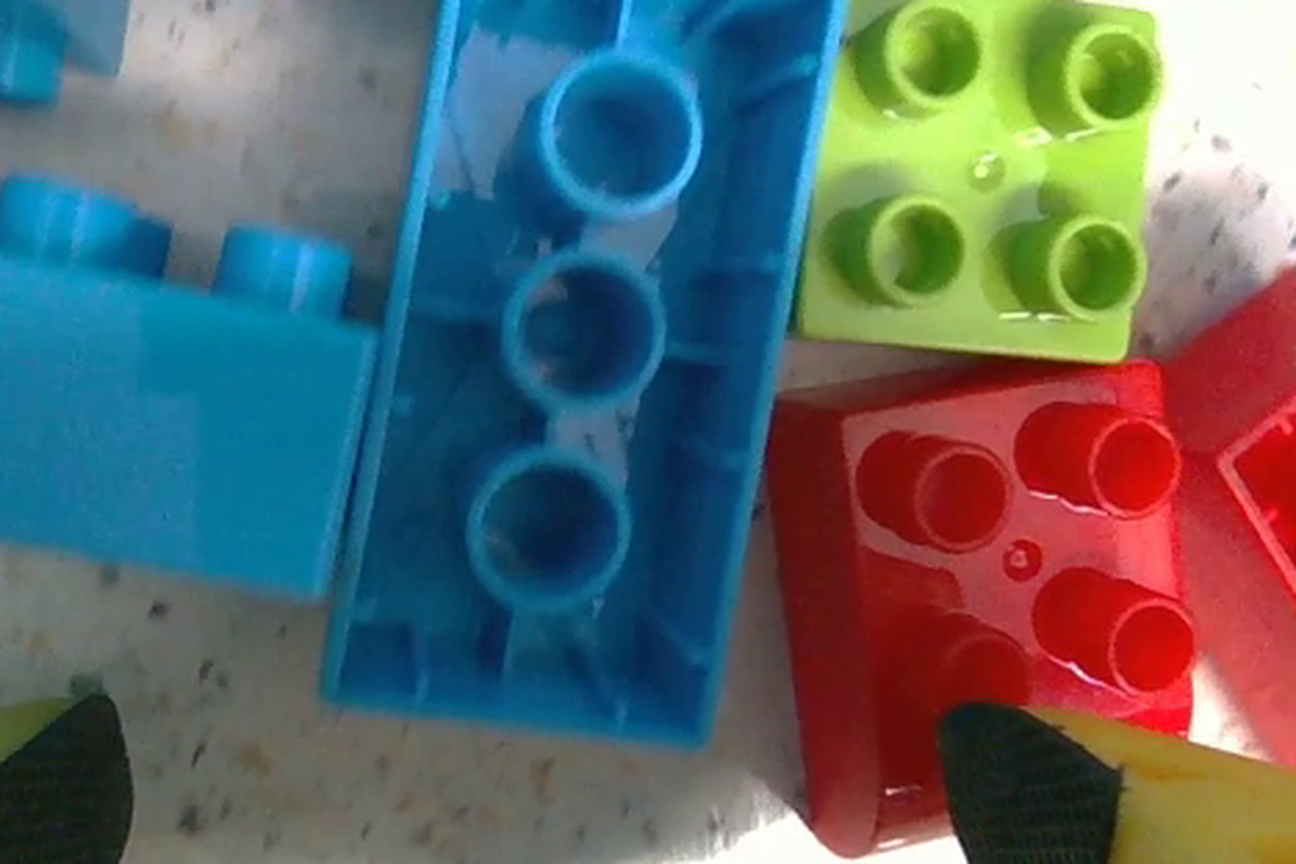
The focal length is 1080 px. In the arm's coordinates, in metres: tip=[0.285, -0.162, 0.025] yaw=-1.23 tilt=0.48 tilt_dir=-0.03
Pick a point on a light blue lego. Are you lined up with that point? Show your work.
Light blue lego: pixel (630, 76)
Going straight down, the gripper lands at: (515, 700)
Error right in the image ≈ 0.006 m
Error up in the image ≈ 0.057 m
Image right, in the arm's axes = (cos(yaw), sin(yaw)) = (cos(-1.23), sin(-1.23)) = (0.334, -0.942)
Image up, in the arm's axes = (-sin(yaw), cos(yaw)) = (0.942, 0.334)
Move = error right × image right + error up × image up = 0.006 × (0.334, -0.942) + 0.057 × (0.942, 0.334) = (0.056, 0.013) m
Target = tip + move = (0.285, -0.162) + (0.056, 0.013) = (0.341, -0.149) m
Length of the move = √(0.056² + 0.013²) = 0.057 m
Lined up (within 0.02 m)? 0.057 ≥ 0.02, so no
